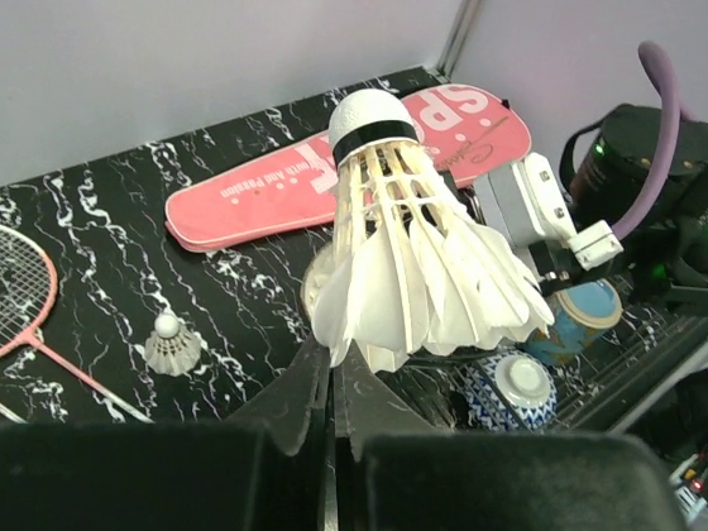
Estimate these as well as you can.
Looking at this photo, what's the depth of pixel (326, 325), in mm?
123
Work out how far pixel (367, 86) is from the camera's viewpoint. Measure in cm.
98.9
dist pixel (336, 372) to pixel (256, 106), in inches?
33.5
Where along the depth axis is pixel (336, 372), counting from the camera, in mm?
106
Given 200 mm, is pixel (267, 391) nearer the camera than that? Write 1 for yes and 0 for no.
1
